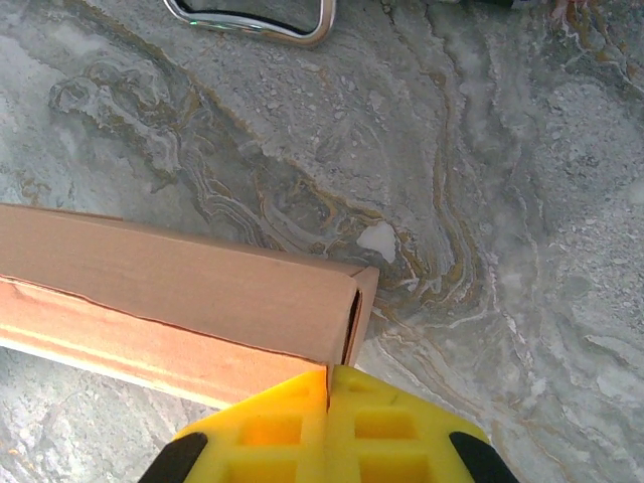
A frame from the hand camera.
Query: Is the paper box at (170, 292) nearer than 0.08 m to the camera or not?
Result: No
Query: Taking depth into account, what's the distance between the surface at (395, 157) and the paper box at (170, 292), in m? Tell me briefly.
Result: Estimated: 0.143 m.
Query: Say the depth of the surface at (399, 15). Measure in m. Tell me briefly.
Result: It's 0.212 m away.
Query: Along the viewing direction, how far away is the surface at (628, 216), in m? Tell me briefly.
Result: 0.188 m.
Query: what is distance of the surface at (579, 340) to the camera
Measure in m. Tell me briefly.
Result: Close to 0.188 m.
